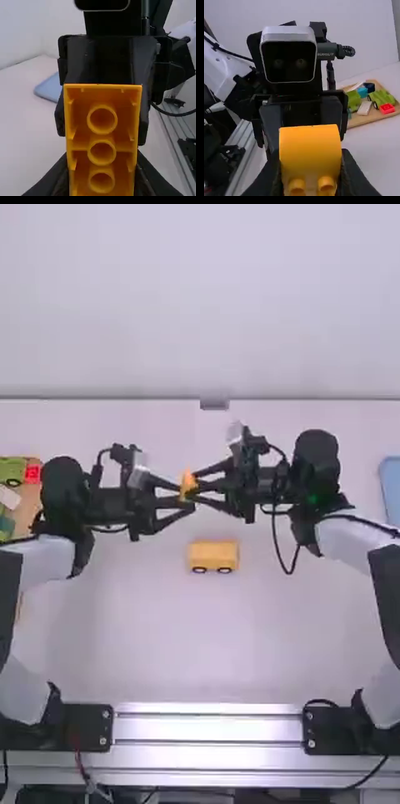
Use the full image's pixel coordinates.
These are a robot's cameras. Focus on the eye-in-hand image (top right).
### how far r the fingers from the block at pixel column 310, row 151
Estimated at 1.7 cm.

